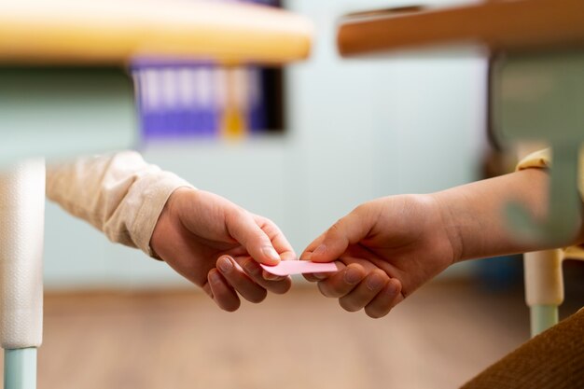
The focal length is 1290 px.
Judging by depth only, is the folded pink note located at [299, 267] nearer to the viewer than pixel [565, 163]?
No.
Checking: how far is pixel [133, 191] from the folded pink note located at [299, 267]?
0.21 meters
How far from the camera would you say pixel [354, 251] is?
Close to 1.22 meters.
is pixel [133, 191] further away than 0.5 meters from cam
Yes.
How much distance separates the camera from pixel [421, 248]?
I'd say 1.22 meters.
Estimate the real-world distance between pixel [565, 163] and pixel [421, 248].
Around 0.37 meters, point to point.
